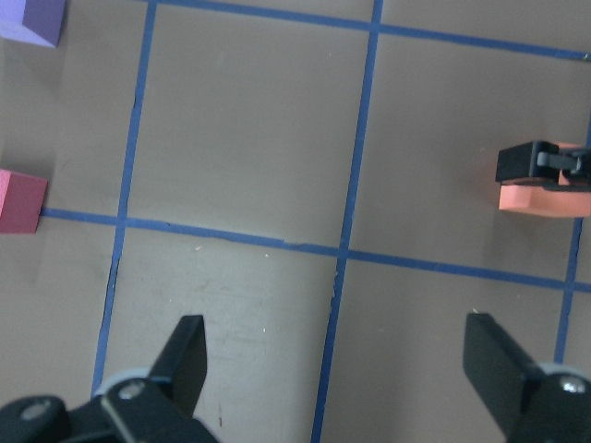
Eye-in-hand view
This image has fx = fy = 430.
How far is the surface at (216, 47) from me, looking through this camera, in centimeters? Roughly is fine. 46 centimeters
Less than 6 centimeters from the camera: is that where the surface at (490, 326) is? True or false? False
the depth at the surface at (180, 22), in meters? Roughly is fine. 0.46 meters
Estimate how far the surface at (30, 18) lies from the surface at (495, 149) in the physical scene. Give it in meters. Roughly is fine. 0.48 meters
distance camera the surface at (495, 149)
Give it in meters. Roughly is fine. 0.45 meters
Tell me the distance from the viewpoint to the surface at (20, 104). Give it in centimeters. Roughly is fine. 46 centimeters
